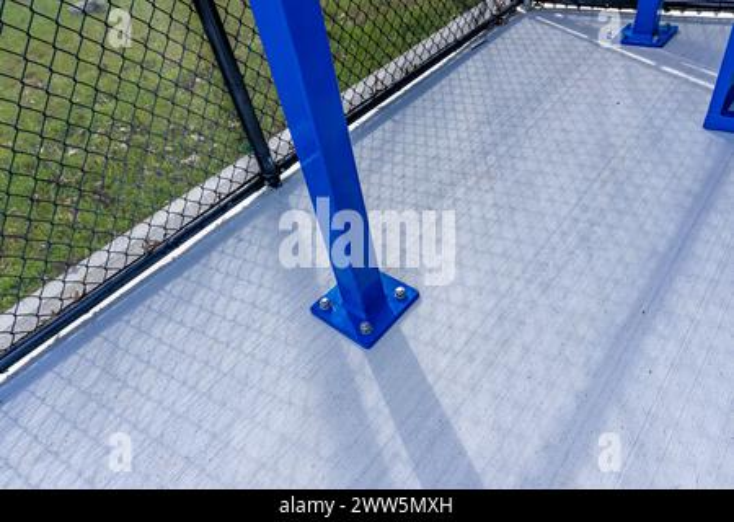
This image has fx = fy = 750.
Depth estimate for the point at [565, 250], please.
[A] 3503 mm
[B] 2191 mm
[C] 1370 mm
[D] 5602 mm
B
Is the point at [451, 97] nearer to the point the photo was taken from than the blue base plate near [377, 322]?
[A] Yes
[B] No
B
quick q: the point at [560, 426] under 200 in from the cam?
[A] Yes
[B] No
A
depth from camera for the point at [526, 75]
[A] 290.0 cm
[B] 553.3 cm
A
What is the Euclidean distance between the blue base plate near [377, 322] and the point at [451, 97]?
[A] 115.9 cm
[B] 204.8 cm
A
